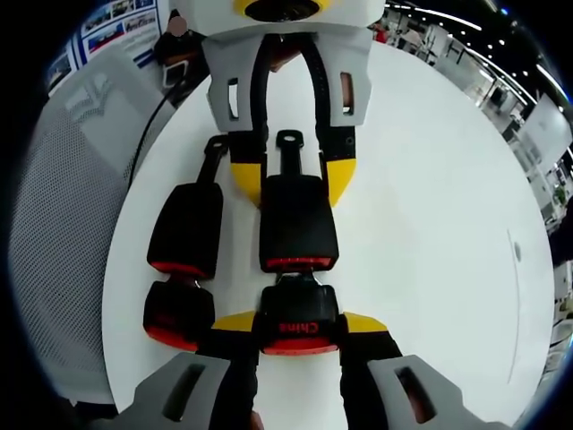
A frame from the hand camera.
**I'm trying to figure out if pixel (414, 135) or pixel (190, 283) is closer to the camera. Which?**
Pixel (190, 283) is closer.

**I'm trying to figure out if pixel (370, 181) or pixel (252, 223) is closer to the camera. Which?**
Pixel (252, 223) is closer.

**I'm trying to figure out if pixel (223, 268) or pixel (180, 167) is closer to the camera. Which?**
Pixel (223, 268) is closer.

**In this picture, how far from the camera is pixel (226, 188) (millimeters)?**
The depth is 174 millimeters.

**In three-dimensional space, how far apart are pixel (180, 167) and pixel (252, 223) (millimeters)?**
About 118 millimeters apart.

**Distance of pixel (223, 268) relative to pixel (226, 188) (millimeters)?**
I'd say 76 millimeters.

